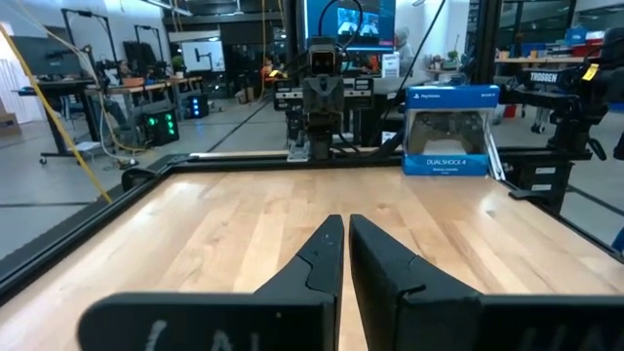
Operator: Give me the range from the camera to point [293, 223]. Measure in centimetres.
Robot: 50.5 cm
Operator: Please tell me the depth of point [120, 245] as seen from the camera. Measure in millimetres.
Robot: 460 mm
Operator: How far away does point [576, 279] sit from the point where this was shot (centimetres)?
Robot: 35.3 cm
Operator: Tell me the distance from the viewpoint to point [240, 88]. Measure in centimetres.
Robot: 601.8 cm
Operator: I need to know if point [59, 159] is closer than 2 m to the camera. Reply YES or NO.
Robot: NO
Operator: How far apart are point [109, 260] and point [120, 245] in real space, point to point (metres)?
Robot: 0.040 m
